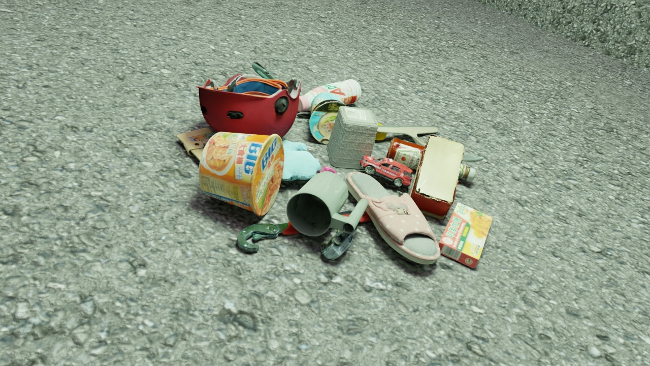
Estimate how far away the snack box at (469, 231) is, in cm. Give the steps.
Opposite edges: (477, 210), (454, 260)
Physical size ≈ 10.8 cm
Size in the image = √((477 - 454)² + (260 - 210)²) = 55 px
Focal length ≈ 470 px
Depth = focal length · physical size / size in the image = 470 · 10.8 / 55 = 92.3 cm
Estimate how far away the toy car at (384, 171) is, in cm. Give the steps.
Opposite edges: (361, 158), (411, 180)
Physical size ≈ 11.8 cm
Size in the image = √((411 - 361)² + (180 - 158)²) = 55 px
Depth = focal length · physical size / size in the image = 470 · 11.8 / 55 = 100.8 cm
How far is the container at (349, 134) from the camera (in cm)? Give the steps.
Opposite edges: (361, 108), (344, 168)
Physical size ≈ 14.1 cm
Size in the image = √((361 - 344)² + (168 - 108)²) = 62 px
Depth = focal length · physical size / size in the image = 470 · 14.1 / 62 = 106.9 cm
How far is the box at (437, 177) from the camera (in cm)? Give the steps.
Opposite edges: (450, 139), (426, 214)
Physical size ≈ 16.5 cm
Size in the image = √((450 - 426)² + (214 - 139)²) = 79 px
Depth = focal length · physical size / size in the image = 470 · 16.5 / 79 = 98.2 cm
